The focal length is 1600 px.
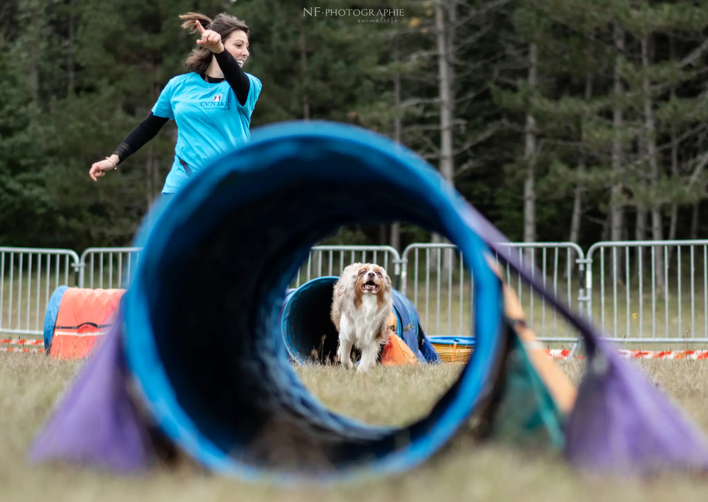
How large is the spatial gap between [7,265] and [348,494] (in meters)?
35.6

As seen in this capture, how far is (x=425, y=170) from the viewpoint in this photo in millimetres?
4859

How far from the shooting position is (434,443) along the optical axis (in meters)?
4.38

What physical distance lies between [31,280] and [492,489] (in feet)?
72.4

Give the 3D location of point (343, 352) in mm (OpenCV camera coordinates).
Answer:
(-90, 863, 13672)

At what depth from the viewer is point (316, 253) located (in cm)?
3125

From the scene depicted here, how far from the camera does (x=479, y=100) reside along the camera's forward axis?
193 feet

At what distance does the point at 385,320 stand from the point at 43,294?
2327 cm

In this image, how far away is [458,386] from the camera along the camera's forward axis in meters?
6.42

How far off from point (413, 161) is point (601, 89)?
2051 inches

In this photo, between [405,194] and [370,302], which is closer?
[405,194]

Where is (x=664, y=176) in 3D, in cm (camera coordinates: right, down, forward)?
(752, -181, 3884)

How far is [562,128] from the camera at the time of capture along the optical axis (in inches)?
1790

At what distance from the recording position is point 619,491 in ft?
14.3

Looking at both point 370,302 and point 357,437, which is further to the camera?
point 370,302

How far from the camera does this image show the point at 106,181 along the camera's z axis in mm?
49469

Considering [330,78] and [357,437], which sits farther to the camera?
[330,78]

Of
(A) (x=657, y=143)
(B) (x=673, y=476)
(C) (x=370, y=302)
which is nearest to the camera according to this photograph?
(B) (x=673, y=476)

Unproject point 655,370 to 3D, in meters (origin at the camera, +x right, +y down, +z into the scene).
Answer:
(2.03, 0.80, 10.79)

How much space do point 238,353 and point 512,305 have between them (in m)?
1.81

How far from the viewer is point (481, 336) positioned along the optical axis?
4.74 meters

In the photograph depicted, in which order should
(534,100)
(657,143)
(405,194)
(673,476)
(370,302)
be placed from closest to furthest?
(673,476) → (405,194) → (370,302) → (534,100) → (657,143)

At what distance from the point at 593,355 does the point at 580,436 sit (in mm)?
467
